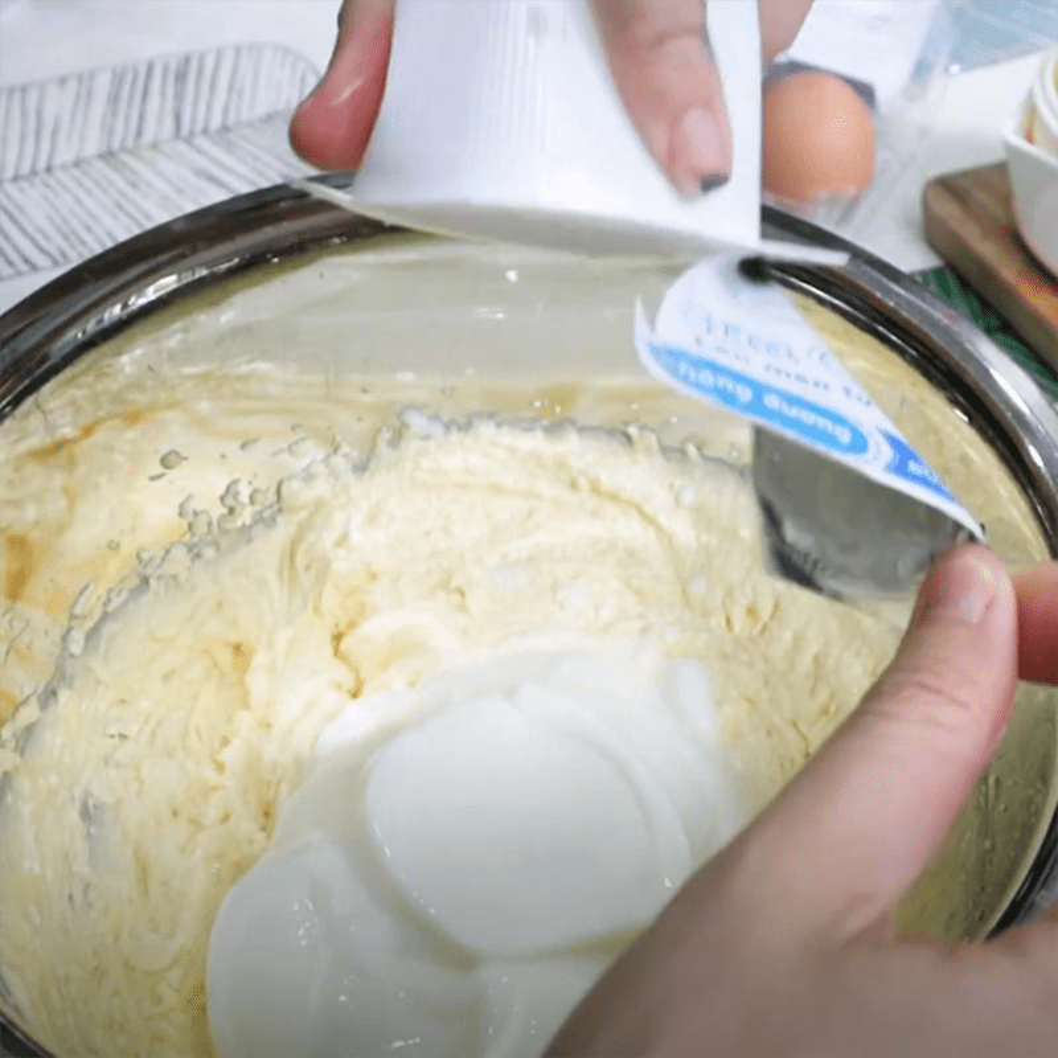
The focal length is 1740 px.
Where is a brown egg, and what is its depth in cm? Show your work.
Position in the image: (815, 138)
Endpoints: (806, 73), (824, 196)
Span in pixels = sqrt((824 - 806)^2 + (196 - 73)^2) = 124 px
Physical span ≈ 3.9 cm
Depth = focal length * physical span / span in pixels = 1740 * 3.9 / 124 = 54.7 cm
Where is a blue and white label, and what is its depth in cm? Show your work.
Position in the image: (778, 377)
Endpoints: (667, 298), (981, 533)
Span in pixels = sqrt((981 - 667)^2 + (533 - 298)^2) = 392 px
Physical span ≈ 7.7 cm
Depth = focal length * physical span / span in pixels = 1740 * 7.7 / 392 = 34.2 cm
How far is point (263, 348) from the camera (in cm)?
46.0
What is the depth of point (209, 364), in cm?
45.3
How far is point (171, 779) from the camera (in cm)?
43.8
